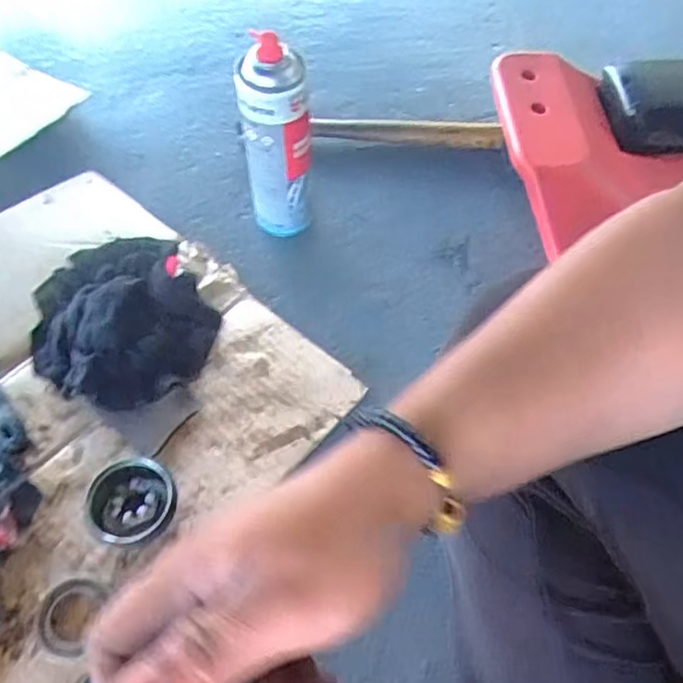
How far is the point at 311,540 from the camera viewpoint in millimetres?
214

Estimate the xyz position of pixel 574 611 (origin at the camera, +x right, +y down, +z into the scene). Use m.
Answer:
(0.125, 0.145, 0.338)

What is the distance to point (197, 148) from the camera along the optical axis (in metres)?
0.776

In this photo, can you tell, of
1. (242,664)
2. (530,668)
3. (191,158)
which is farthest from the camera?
(191,158)

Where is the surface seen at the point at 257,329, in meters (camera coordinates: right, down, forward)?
(-0.084, -0.013, 0.633)

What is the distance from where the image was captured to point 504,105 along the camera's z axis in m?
0.645

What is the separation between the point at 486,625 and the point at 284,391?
29.3 centimetres

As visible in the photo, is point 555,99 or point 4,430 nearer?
point 4,430

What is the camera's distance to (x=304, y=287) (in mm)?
664

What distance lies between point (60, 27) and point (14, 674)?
1223mm

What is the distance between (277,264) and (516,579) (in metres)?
0.429

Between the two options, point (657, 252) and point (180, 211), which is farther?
point (180, 211)

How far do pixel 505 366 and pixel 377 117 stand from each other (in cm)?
59.7

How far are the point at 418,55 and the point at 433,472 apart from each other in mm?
755

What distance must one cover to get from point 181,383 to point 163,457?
0.239ft

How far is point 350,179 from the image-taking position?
0.725m

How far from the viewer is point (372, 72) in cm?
84.0

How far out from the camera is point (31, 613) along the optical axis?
1.642ft

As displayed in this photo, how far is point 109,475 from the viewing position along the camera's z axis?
518 millimetres

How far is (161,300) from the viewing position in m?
0.624

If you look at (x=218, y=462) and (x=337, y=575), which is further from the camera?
(x=218, y=462)

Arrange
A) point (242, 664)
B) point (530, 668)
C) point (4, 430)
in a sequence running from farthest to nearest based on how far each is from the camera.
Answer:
point (4, 430)
point (530, 668)
point (242, 664)

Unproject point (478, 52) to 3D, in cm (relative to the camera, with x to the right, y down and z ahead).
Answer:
(18.6, -39.4, 85.8)
